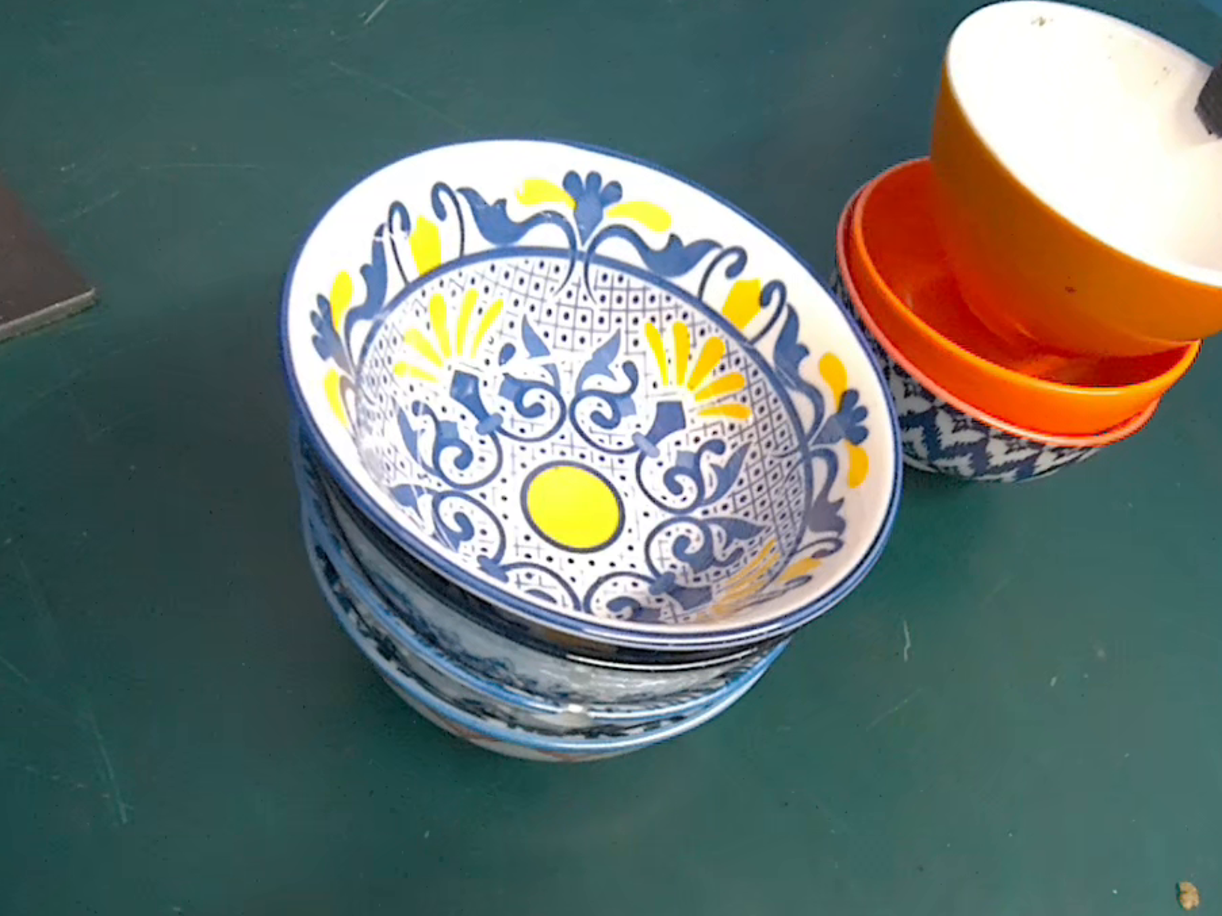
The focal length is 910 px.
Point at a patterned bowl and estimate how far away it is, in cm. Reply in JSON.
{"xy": [590, 394], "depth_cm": 21.9}
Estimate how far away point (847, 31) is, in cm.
44.7
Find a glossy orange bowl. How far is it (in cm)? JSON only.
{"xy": [1077, 253], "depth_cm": 22.9}
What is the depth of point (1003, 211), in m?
0.236
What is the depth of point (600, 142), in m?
0.356
